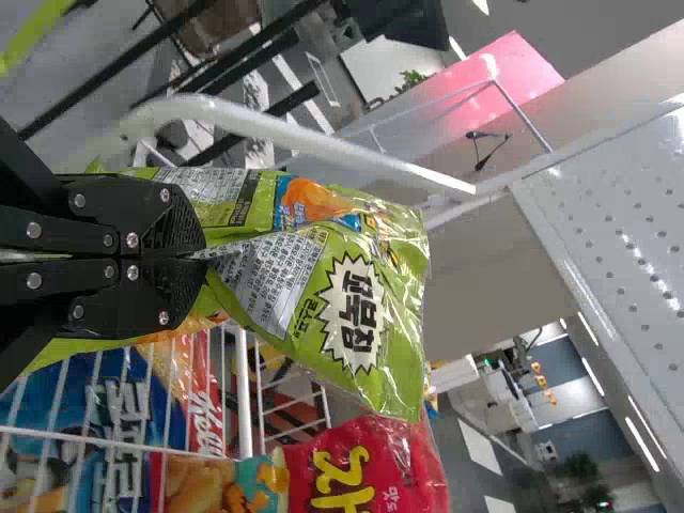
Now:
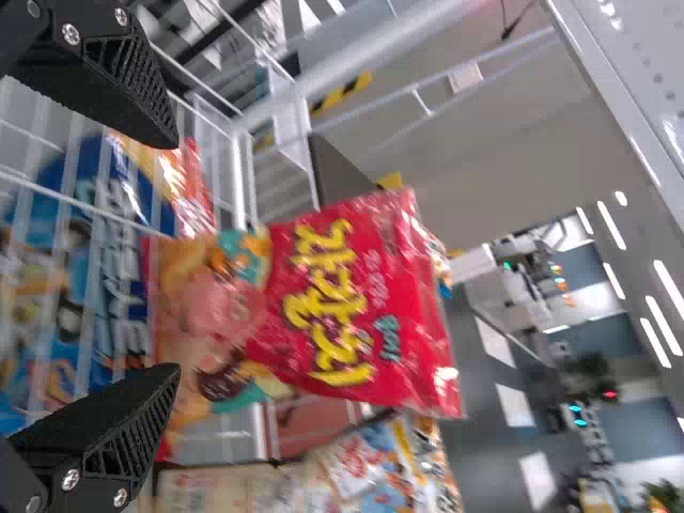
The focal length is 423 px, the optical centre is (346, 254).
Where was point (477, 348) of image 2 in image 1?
[462, 456]
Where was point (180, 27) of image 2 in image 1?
[175, 144]
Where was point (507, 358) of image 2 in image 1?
[492, 463]
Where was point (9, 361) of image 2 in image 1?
out of view
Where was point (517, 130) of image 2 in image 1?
[494, 253]
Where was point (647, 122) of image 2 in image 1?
[641, 372]
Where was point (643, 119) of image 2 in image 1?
[637, 368]
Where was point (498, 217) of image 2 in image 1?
[479, 330]
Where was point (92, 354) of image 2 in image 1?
out of view
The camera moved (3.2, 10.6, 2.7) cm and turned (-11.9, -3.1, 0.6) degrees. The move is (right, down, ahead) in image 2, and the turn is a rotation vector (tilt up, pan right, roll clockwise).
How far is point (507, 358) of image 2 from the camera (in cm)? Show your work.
In image 1: (492, 463)
Lens distortion: small
With the camera's turn undone = (492, 463) rotated by (11.9, 3.1, -0.6) degrees = (508, 364)
Parallax in y = 364 - 358 = 6 px, too small to triangulate
Depth by eye ~ 607.4 cm
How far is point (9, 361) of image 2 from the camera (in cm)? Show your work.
In image 1: out of view, so can't triangulate
Depth by eye ~ 34.9 cm
